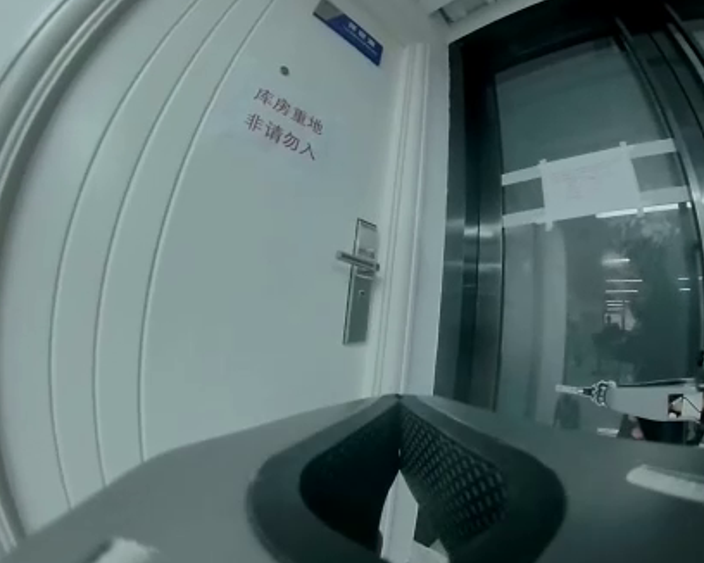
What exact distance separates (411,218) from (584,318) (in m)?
0.643

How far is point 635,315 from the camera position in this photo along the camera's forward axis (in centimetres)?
48.3

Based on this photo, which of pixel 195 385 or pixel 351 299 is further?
pixel 351 299

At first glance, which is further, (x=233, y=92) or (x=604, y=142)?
(x=604, y=142)

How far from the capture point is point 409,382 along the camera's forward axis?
760 mm

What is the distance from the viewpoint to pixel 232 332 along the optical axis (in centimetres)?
49.7

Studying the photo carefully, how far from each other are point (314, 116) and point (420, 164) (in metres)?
0.376

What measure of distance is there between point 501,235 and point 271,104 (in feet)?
2.823

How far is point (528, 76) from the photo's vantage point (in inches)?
32.45

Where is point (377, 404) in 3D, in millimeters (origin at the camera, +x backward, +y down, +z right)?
(-100, 50, 9)

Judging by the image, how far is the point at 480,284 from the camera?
0.905 m

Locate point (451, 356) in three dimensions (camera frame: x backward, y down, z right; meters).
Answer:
(-0.827, 0.262, 0.333)

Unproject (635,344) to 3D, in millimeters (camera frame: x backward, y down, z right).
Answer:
(-472, 199, 803)

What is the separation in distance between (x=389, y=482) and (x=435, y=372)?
33.16 inches

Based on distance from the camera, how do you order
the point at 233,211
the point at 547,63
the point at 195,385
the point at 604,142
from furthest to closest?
the point at 547,63 → the point at 604,142 → the point at 233,211 → the point at 195,385

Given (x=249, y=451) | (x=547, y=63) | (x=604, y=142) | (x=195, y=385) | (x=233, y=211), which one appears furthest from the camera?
(x=547, y=63)

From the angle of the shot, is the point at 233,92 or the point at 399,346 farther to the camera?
the point at 399,346

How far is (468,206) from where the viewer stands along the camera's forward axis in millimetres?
916

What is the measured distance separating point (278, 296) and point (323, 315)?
4.78 inches

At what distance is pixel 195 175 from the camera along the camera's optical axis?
45.2cm

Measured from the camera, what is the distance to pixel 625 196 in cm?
52.3

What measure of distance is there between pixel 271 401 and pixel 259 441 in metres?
0.523

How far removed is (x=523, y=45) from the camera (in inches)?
32.36
